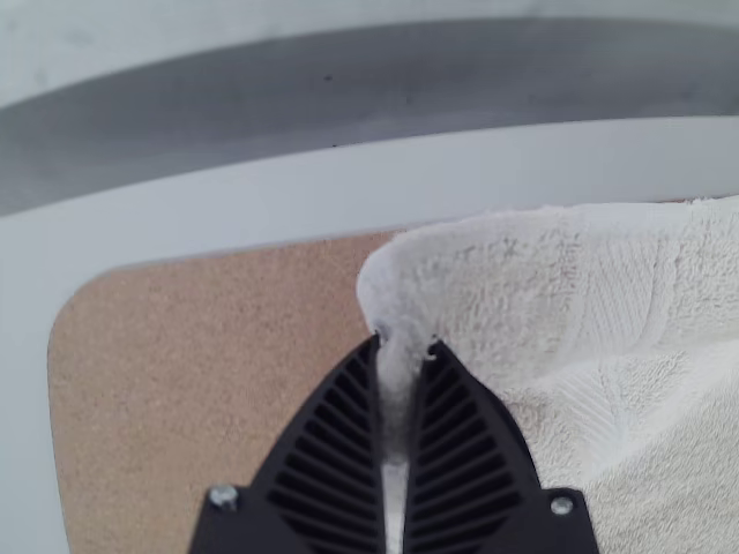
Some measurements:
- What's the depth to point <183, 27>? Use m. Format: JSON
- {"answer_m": 0.525}
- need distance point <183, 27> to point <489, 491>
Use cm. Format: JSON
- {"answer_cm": 56.2}
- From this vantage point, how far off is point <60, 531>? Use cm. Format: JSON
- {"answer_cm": 22.9}
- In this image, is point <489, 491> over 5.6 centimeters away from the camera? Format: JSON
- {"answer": true}
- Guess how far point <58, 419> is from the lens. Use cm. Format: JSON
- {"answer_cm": 24.3}
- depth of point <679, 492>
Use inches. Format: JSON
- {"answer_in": 7.4}
